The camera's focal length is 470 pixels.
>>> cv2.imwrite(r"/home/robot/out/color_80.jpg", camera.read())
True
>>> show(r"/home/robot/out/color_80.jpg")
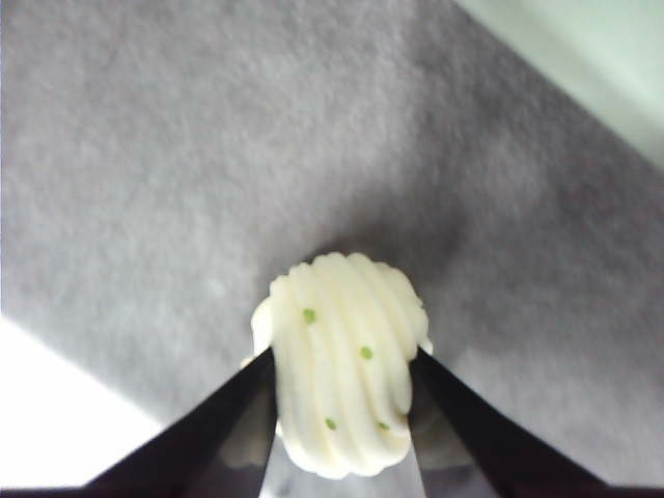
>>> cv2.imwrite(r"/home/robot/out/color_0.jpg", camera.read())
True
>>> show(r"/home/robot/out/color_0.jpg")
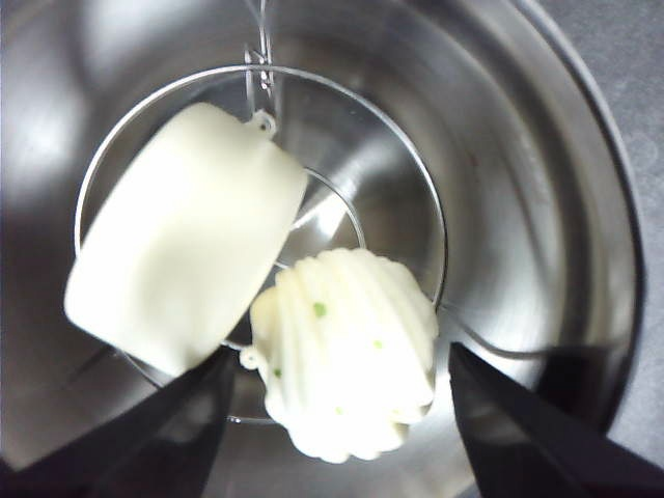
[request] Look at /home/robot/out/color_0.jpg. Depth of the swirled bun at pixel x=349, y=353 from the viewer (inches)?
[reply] 4.5in
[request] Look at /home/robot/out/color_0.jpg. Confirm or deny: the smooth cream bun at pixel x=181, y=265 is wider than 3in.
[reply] No
